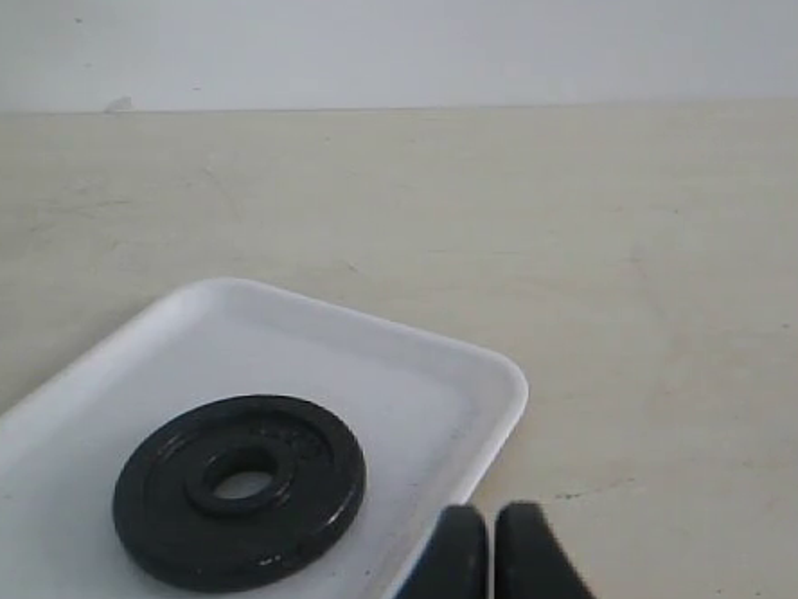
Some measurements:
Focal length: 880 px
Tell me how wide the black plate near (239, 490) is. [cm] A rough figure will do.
9 cm.

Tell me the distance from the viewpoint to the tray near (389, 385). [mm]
407 mm.

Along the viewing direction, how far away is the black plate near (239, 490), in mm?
353 mm.

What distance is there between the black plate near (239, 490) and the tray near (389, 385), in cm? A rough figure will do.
8 cm.

